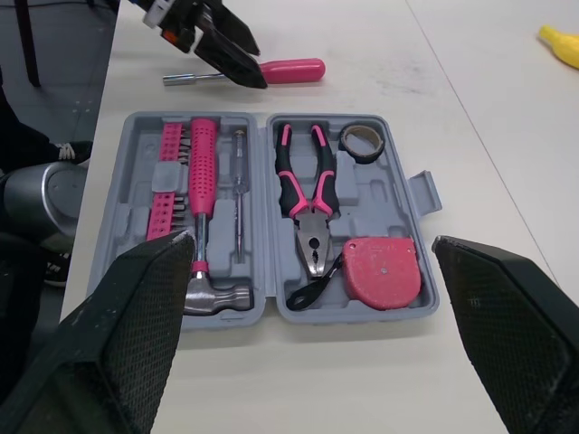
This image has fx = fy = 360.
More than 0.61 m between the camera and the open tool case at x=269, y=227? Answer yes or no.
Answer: no
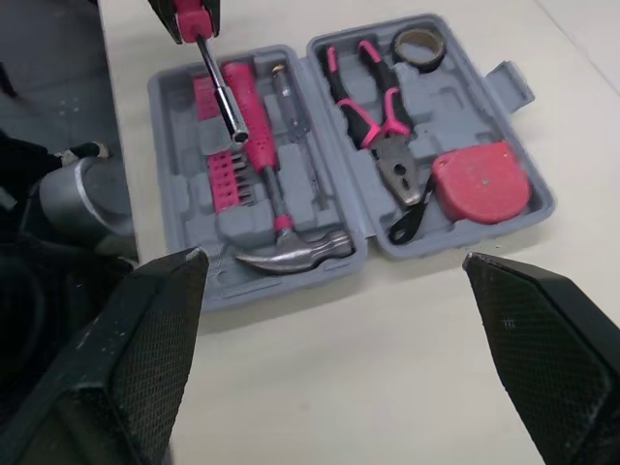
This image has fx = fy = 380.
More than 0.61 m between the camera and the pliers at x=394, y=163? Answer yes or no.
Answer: no
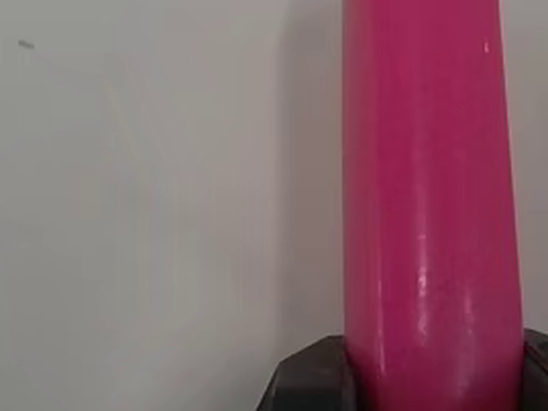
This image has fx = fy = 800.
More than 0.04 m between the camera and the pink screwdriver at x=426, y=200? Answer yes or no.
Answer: yes
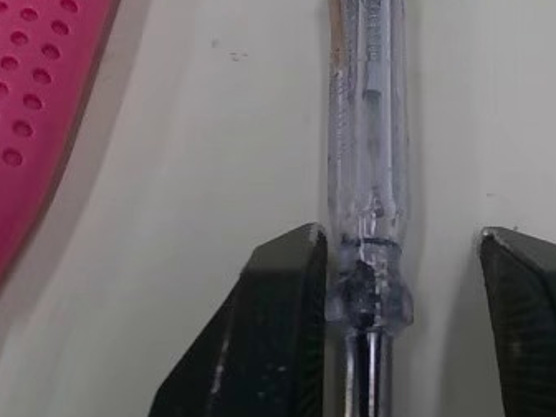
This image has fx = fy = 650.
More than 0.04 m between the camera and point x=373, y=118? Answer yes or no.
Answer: yes
